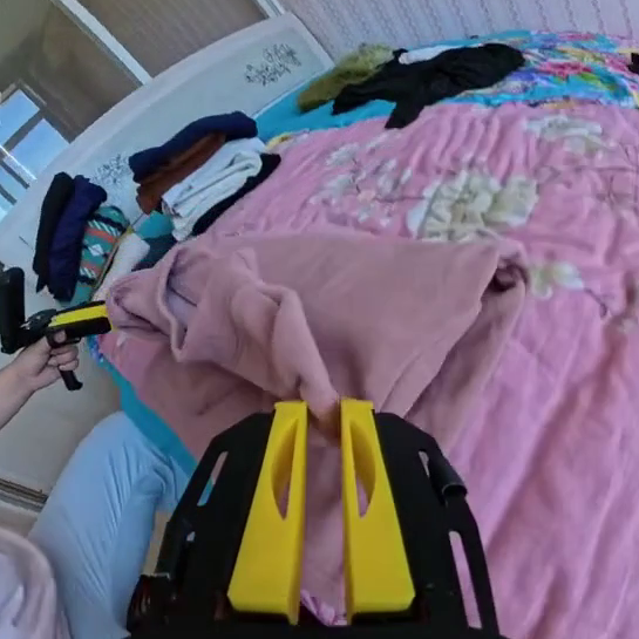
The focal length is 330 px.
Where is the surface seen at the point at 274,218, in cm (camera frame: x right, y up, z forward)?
(-9.5, 22.1, 70.9)

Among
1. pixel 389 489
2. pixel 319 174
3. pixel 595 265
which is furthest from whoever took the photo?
pixel 319 174

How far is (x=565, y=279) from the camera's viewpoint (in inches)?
11.20

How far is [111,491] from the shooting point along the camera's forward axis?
45.8cm

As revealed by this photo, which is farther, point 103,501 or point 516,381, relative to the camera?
point 103,501

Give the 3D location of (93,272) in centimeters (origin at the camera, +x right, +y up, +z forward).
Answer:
(-69.8, 18.2, 90.1)

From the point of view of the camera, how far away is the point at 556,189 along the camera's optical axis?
1.249ft

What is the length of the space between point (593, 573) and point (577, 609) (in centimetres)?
2.7

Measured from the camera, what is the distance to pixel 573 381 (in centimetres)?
22.7

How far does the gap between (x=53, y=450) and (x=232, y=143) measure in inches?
68.83

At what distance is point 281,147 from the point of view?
105.3 cm

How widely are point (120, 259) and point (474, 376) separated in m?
1.070

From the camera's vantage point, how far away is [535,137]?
18.57 inches

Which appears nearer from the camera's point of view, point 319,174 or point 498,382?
point 498,382

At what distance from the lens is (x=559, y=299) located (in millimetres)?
274

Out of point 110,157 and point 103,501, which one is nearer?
point 103,501

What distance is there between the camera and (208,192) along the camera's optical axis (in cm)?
91.2

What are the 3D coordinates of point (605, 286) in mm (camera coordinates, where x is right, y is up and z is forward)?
(287, 52, 263)

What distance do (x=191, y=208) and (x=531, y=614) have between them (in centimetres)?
107.6

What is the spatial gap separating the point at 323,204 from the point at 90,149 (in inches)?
49.73

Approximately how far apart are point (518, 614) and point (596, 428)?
0.505 ft

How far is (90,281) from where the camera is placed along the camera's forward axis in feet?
2.967

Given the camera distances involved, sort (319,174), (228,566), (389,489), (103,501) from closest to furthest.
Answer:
(228,566) → (389,489) → (103,501) → (319,174)
